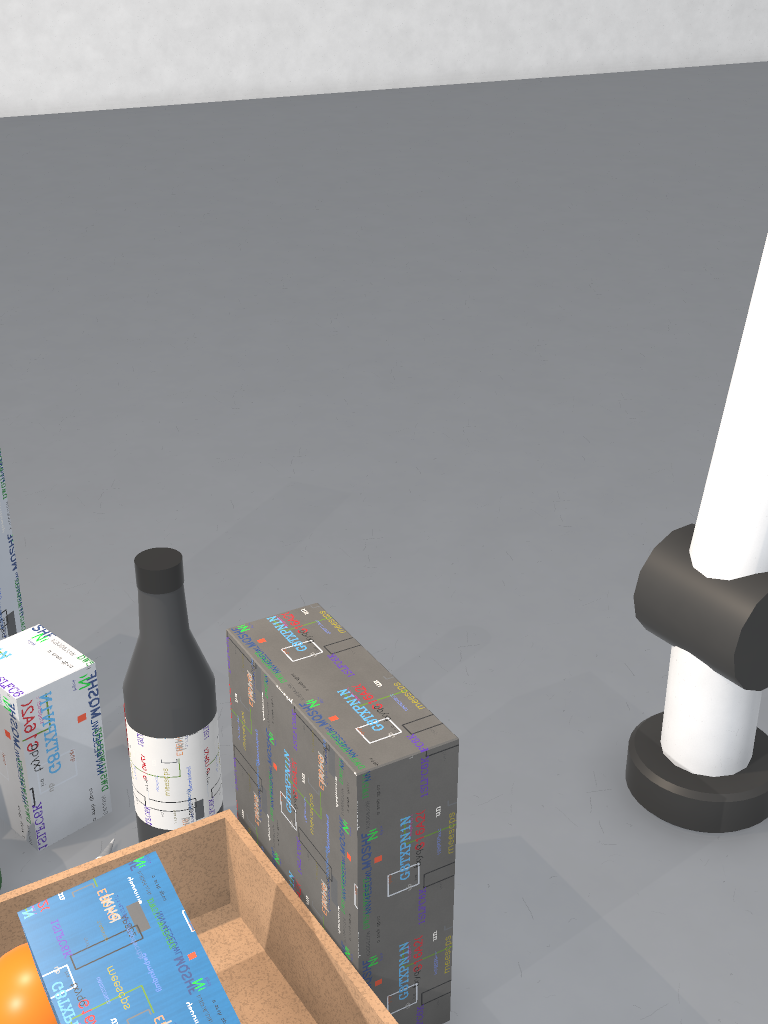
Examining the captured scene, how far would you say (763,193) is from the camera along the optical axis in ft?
8.64

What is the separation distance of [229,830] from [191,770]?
51mm

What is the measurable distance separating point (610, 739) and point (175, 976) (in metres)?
0.49

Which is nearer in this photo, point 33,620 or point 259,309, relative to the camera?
point 33,620

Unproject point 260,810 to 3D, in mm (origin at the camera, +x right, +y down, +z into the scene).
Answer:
(-76, 184, 832)

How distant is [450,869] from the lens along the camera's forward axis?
2.470 ft

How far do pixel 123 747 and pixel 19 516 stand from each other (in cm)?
43.1

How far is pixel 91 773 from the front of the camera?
0.95m

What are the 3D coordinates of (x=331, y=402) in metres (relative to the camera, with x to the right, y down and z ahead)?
(-0.065, -0.136, 1.676)

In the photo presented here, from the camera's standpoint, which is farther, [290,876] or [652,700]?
[652,700]

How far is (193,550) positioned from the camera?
4.374 ft

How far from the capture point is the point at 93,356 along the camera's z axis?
182.0 cm

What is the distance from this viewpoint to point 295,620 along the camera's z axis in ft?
2.69

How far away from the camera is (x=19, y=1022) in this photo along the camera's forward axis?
0.73 metres

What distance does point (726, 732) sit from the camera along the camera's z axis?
3.098ft

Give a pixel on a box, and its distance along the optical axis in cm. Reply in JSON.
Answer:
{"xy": [50, 738], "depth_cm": 91.4}

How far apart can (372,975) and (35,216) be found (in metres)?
2.00

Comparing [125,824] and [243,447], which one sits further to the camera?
[243,447]
